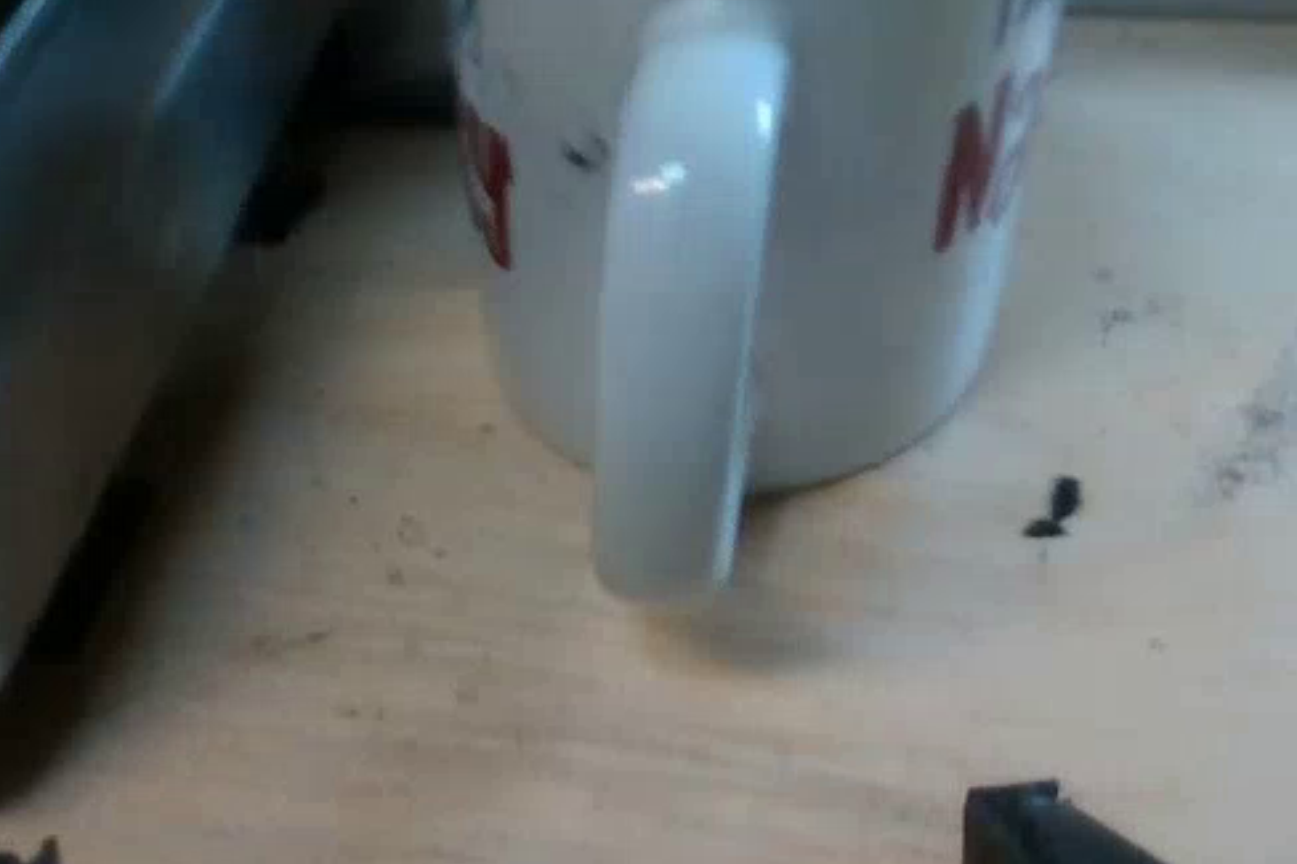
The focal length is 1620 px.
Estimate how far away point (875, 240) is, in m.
0.207
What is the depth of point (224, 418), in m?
0.265
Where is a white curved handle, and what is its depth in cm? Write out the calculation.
Location: (702, 115)
Edge pixels: (601, 289), (757, 305)
Span in the image = √((757 - 601)² + (305 - 289)²) = 157 px
Real span ≈ 1.7 cm
Depth = focal length × real span / span in the image = 1620 × 1.7 / 157 = 17.5 cm
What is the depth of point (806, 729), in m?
0.214
